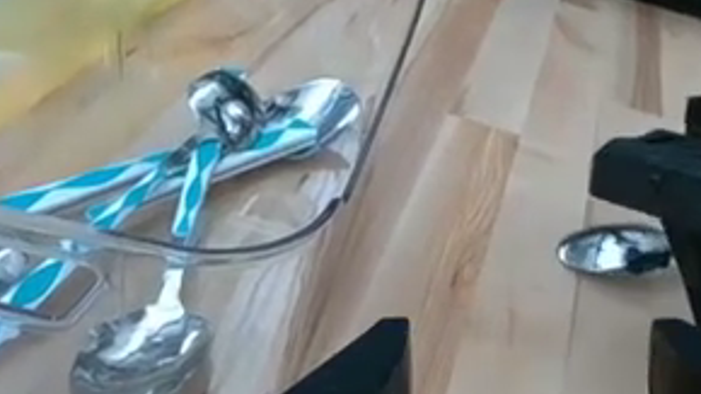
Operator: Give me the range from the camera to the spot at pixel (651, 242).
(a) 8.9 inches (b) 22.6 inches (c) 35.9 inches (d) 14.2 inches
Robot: d
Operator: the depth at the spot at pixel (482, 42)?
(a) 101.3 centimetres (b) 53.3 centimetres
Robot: b
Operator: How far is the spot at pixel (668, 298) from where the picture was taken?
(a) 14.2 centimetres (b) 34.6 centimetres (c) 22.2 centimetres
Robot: b
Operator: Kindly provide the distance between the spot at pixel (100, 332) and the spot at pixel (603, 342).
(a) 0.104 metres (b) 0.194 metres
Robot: b
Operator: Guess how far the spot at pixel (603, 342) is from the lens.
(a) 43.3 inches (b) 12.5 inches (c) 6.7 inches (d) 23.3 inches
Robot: b
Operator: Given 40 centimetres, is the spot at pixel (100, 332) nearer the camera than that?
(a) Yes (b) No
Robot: a
